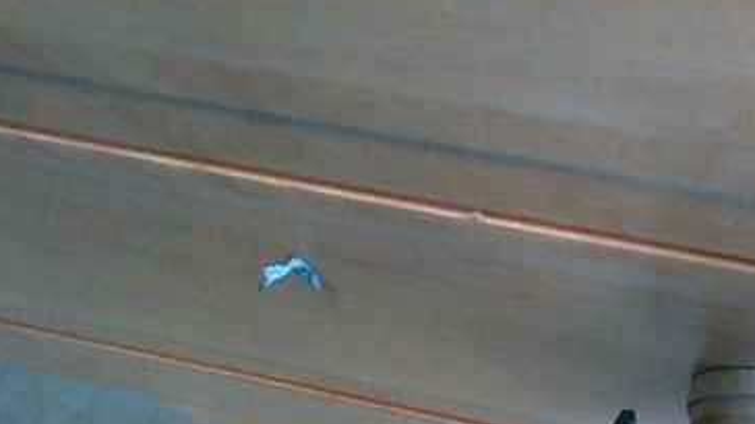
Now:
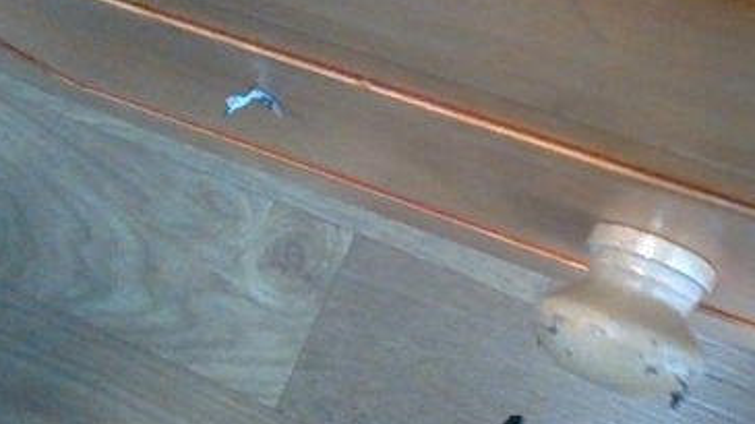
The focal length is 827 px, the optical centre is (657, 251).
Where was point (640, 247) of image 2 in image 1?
moved
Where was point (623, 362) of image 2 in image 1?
moved
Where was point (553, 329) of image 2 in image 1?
moved
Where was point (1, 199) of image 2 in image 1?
out of view
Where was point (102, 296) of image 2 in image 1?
out of view
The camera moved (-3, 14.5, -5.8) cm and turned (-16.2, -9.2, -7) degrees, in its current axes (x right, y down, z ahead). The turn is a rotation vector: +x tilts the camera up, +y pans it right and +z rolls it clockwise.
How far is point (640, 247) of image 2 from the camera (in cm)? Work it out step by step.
Match in image 1: it moved, so can't triangulate
Estimated depth ≈ 11.1 cm
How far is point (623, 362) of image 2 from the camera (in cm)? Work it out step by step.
Match in image 1: it moved, so can't triangulate
Estimated depth ≈ 10.7 cm
